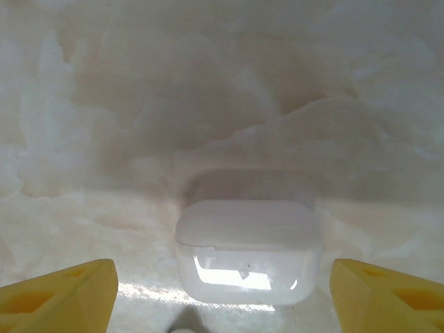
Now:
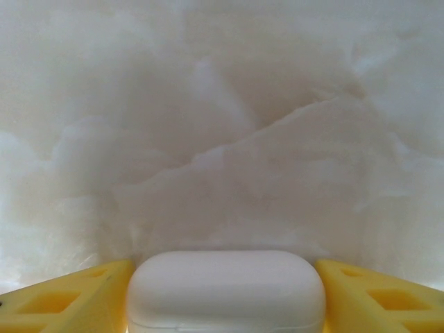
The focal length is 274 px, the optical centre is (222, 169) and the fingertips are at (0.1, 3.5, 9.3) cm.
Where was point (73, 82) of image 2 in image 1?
[154, 75]
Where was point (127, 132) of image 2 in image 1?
[187, 112]
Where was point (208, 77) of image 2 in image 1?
[249, 76]
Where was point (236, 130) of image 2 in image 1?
[265, 114]
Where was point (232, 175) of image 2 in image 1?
[261, 147]
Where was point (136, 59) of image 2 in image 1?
[200, 62]
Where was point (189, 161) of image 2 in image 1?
[230, 135]
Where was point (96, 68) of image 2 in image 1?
[171, 66]
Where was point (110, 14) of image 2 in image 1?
[186, 32]
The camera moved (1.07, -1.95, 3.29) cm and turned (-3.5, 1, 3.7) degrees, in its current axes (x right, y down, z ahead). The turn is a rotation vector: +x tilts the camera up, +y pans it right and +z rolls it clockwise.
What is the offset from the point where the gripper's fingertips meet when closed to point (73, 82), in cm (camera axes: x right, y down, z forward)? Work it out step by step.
In image 1: (154, 75)
Lens distortion: small
Corrected for the turn = (154, 75) rotated by (3.5, -1, -3.7) degrees = (141, 60)
Shift in x = 141 − 73 = 68 px
Pixels from centre = 141 − 222 = -81 px
Depth = (focal length × move right − pixels from centre × move ahead) ÷ shift = (274 × 1.07 − (-81) × 3.29) ÷ 68 = (293.18 − (-266.49)) ÷ 68 = 559.67 ÷ 68 = 8.2 cm
Right of the camera = (x − centre x) × depth ÷ focal length = (73 − 222) × 8.2 ÷ 274 = -4.5 cm
Down from the camera = (y − centre y) × depth ÷ focal length = (82 − 169) × 8.2 ÷ 274 = -2.6 cm
From the fingertips = (right, down, depth) − fingertips = (-4.5, -2.6, 8.2) − (0.1, 3.5, 9.3) = (-4.6, -6.1, -1.1) cm
Would closing now pinch that exact spot? no
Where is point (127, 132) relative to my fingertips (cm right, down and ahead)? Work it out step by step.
In image 1: (187, 112)
Lens distortion: small
Corrected for the turn = (187, 112) rotated by (3.5, -1, -3.7) degrees = (177, 97)
Shift in x = 177 − 127 = 50 px
Pixels from centre = 177 − 222 = -45 px
Depth = (focal length × move right − pixels from centre × move ahead) ÷ shift = (274 × 1.07 − (-45) × 3.29) ÷ 50 = (293.18 − (-148.05)) ÷ 50 = 441.23 ÷ 50 = 8.8 cm
Right of the camera = (x − centre x) × depth ÷ focal length = (127 − 222) × 8.8 ÷ 274 = -3.1 cm
Down from the camera = (y − centre y) × depth ÷ focal length = (132 − 169) × 8.8 ÷ 274 = -1.2 cm
From the fingertips = (right, down, depth) − fingertips = (-3.1, -1.2, 8.8) − (0.1, 3.5, 9.3) = (-3.2, -4.7, -0.5) cm
Would closing now pinch that exact spot? no
